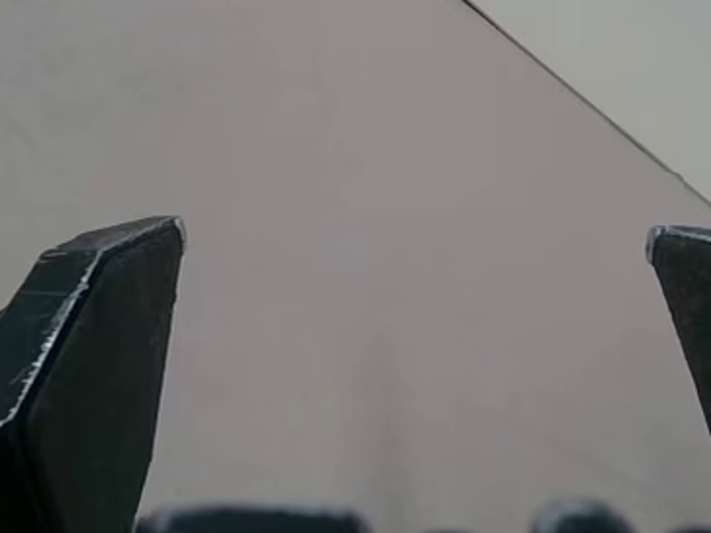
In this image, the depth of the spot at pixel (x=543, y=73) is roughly 0.272 m.
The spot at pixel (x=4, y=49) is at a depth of 0.276 m.
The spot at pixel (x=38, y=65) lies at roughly 0.272 m from the camera.
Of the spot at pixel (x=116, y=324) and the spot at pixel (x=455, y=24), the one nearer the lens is the spot at pixel (x=116, y=324).
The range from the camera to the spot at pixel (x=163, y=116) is 0.261 m.
